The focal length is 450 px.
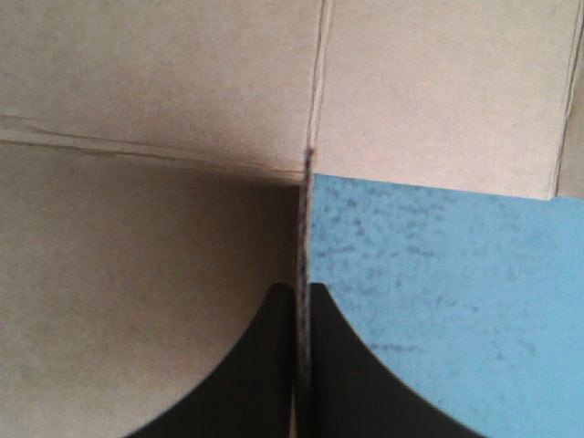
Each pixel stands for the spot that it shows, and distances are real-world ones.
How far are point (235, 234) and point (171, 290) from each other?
0.03 m

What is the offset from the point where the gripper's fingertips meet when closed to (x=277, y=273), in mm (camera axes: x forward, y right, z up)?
(73, -7, -1)

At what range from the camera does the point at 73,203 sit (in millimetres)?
166

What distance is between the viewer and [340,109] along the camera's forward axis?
0.633ft

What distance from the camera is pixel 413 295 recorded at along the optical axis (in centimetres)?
22.3

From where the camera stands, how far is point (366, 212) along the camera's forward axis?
0.21 m

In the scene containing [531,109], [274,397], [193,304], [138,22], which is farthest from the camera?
[531,109]

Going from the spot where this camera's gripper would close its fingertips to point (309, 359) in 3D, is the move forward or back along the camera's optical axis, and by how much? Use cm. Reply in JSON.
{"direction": "back", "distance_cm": 3.2}

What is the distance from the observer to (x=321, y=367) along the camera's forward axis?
0.08m

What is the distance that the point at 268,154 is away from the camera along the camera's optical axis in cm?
18.6

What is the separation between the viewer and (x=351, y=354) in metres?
0.08

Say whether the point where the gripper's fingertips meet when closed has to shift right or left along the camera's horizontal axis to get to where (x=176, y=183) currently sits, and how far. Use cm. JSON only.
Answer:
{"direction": "left", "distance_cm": 4.6}

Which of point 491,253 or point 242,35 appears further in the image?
point 491,253

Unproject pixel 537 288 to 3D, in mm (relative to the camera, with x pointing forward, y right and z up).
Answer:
(248, 134, -50)

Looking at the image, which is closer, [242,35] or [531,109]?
[242,35]

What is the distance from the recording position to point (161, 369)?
0.611 feet

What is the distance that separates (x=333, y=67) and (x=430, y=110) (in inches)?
2.03

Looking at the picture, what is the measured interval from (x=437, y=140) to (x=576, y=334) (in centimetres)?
15.4

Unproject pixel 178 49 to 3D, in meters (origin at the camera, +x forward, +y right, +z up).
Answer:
(0.169, -0.042, 0.055)

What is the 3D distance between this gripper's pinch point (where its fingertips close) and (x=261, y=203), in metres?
0.07

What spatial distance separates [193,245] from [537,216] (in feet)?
0.58

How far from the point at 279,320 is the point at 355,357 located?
20 mm

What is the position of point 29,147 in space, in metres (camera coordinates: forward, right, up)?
(0.159, -0.091, 0.018)

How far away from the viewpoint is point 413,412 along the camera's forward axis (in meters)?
0.07

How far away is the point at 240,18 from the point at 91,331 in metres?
0.13

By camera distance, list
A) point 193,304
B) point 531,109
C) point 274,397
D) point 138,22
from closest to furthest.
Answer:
point 274,397 → point 138,22 → point 193,304 → point 531,109

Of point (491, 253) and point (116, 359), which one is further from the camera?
point (491, 253)
